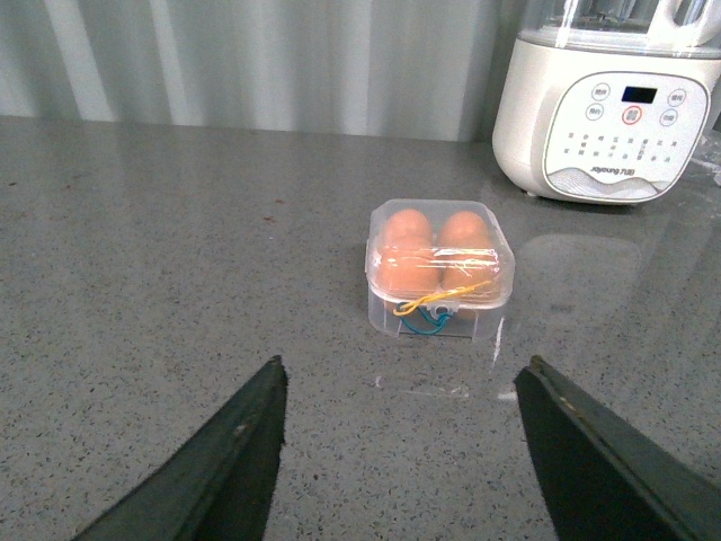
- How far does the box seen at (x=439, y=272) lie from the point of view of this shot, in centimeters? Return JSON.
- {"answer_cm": 29.7}
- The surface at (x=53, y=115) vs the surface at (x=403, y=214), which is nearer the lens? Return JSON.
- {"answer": "surface at (x=403, y=214)"}
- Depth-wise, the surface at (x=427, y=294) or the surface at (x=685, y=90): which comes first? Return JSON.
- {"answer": "surface at (x=427, y=294)"}
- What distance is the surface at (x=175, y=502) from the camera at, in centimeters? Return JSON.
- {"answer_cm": 6.1}
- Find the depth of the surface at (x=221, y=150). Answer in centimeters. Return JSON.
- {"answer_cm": 64.9}
